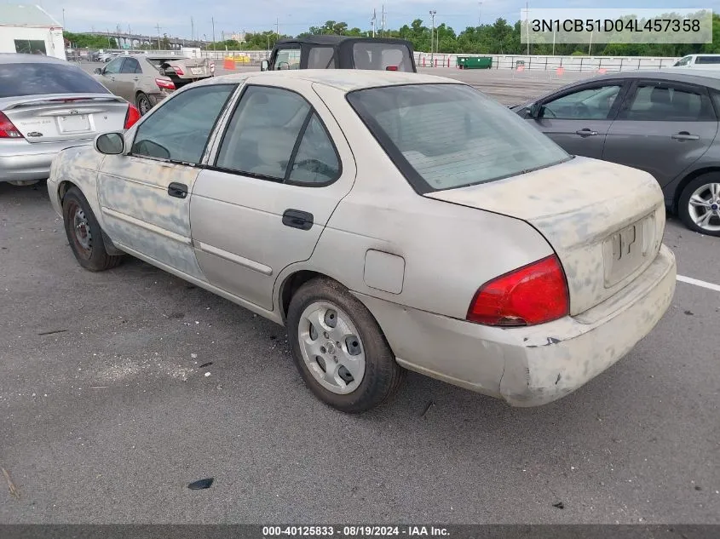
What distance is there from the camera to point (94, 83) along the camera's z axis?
7.59 meters

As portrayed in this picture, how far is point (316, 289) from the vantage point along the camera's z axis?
281cm

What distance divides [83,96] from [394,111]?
5187mm

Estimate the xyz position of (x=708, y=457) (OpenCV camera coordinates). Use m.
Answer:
(1.58, 0.85, 2.65)

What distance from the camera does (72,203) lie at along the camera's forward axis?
15.6ft

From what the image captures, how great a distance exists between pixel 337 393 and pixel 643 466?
144 centimetres

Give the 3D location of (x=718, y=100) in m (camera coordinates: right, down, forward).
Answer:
(3.55, -1.68, 5.80)

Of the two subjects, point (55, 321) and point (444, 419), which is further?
point (55, 321)

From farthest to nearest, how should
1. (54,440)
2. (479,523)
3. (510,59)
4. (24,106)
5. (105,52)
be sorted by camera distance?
(105,52), (510,59), (24,106), (54,440), (479,523)

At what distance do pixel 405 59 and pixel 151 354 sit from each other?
26.7 ft

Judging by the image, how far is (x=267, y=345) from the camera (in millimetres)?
3719

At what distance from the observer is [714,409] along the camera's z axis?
9.88 feet

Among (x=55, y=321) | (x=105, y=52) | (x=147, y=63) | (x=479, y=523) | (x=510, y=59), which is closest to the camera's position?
(x=479, y=523)

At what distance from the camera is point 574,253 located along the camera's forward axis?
231 centimetres

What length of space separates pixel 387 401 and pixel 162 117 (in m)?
2.45

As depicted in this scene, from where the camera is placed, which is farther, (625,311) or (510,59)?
(510,59)

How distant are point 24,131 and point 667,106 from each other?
6.84m

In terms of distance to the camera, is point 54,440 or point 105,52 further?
point 105,52

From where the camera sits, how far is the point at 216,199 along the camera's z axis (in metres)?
3.25

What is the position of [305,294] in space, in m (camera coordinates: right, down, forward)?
(-0.27, 0.12, 2.89)

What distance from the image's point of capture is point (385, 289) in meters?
2.48

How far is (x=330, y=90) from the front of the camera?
2.97m

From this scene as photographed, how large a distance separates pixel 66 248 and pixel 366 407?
3.93 meters
